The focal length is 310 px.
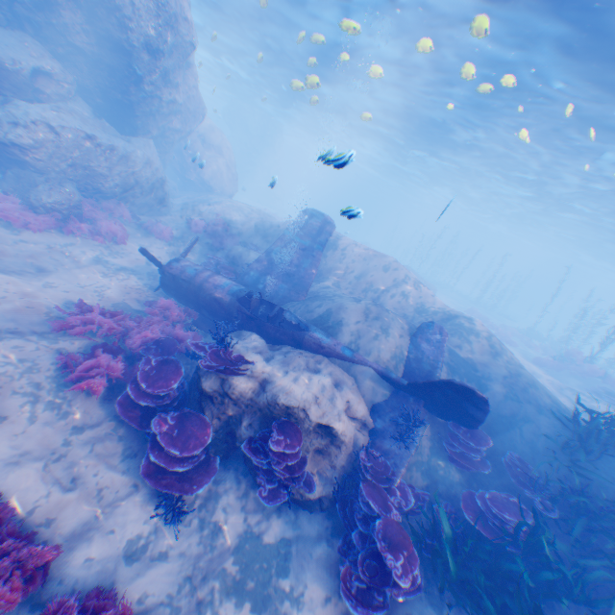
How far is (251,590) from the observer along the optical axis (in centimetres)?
523

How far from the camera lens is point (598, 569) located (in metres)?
5.85

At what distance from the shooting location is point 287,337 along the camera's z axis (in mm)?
9102

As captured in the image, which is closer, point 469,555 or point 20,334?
point 469,555

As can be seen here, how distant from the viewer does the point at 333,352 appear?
28.6ft

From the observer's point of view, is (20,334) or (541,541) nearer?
(541,541)

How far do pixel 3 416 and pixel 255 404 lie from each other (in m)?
4.38

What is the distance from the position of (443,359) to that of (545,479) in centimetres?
382

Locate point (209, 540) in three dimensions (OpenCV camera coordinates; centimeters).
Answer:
(-179, 422, 557)

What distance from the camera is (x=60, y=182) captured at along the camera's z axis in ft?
38.6

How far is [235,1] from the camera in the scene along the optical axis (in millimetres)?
18312

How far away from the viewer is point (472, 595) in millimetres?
5781

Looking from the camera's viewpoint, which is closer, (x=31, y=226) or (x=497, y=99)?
(x=31, y=226)

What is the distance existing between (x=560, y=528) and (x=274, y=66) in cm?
3304

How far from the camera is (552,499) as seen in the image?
23.6 ft

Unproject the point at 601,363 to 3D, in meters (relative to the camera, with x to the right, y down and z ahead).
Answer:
(29.43, 5.64, 30.83)

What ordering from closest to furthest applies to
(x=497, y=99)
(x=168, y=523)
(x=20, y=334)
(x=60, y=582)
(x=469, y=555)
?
1. (x=60, y=582)
2. (x=168, y=523)
3. (x=469, y=555)
4. (x=20, y=334)
5. (x=497, y=99)

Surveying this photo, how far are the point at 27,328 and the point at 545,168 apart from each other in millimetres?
30186

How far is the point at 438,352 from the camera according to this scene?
9.16 m

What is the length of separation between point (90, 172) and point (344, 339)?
12.7 metres

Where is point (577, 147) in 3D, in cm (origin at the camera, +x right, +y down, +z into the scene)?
(1546, -918, 1764)

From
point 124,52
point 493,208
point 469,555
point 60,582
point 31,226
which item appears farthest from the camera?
point 493,208

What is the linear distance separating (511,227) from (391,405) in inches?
2185
